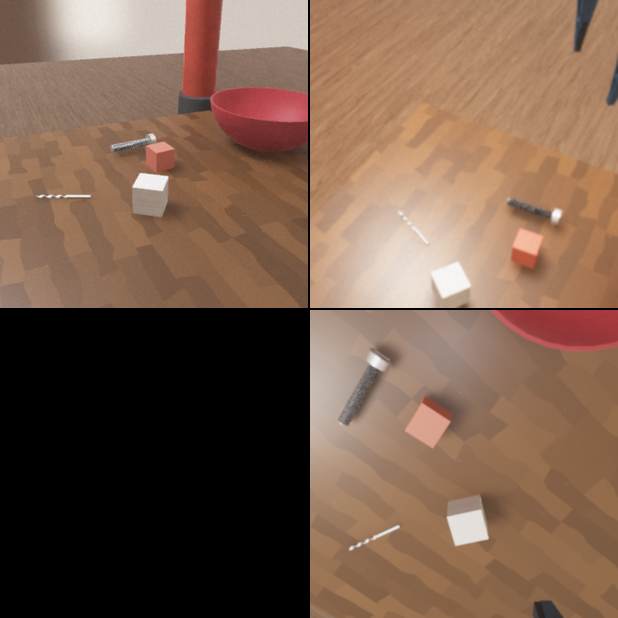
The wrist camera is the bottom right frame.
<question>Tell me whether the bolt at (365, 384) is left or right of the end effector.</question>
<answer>left</answer>
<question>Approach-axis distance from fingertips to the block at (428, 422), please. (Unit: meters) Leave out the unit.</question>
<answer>0.26</answer>
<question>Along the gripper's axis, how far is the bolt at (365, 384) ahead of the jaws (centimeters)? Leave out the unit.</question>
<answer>27</answer>
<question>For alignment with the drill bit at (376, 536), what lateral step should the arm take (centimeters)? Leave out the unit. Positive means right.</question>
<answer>-7</answer>
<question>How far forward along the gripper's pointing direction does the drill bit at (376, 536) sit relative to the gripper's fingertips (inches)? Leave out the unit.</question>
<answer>11</answer>
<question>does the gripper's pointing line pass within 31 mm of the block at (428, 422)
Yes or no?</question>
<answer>yes</answer>
